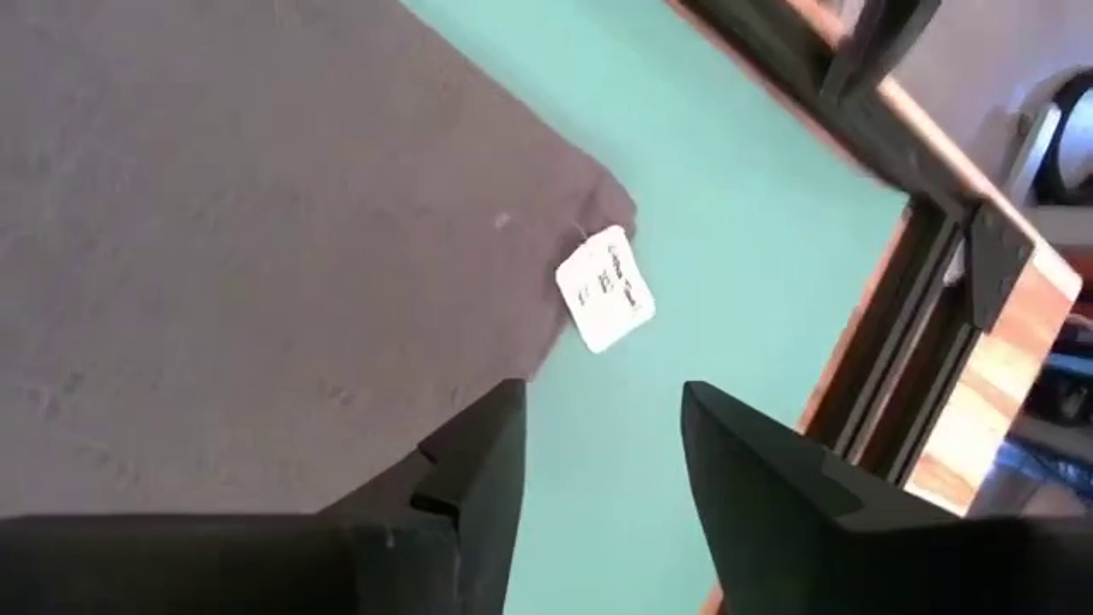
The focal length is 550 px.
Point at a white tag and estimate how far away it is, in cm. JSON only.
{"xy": [602, 289], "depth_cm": 23.9}
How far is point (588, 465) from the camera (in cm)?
25.4
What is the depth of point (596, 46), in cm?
21.9
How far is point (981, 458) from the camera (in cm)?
38.4
